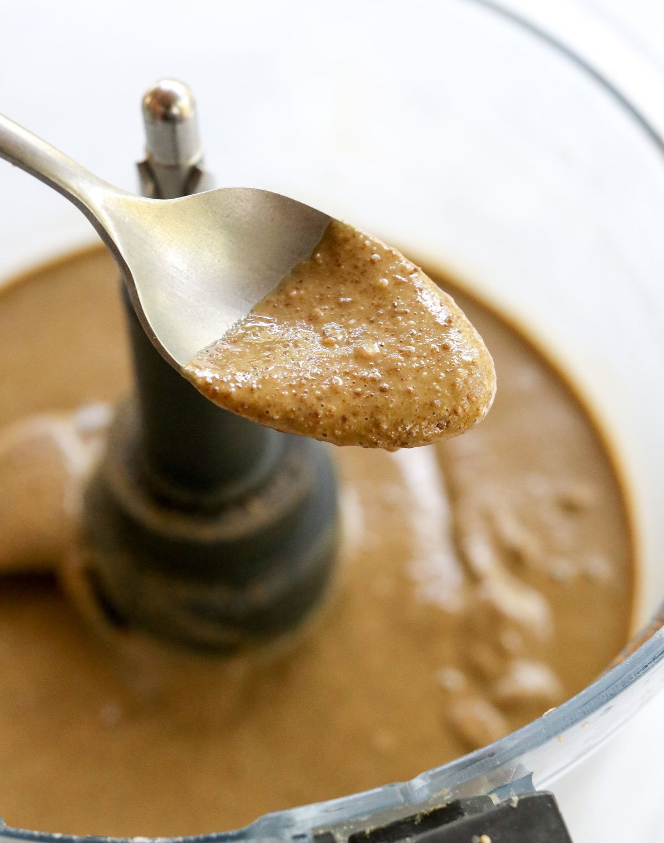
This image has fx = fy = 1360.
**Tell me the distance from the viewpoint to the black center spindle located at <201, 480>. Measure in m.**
It's 0.253 m away.

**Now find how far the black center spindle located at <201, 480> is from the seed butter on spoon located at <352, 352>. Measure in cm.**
Approximately 6.9 cm.

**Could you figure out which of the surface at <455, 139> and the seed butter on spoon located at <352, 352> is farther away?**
The surface at <455, 139> is further.

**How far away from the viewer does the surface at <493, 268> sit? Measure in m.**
0.320 m or so.

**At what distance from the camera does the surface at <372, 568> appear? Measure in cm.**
That's 28.1 cm.

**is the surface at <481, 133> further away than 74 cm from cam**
nope

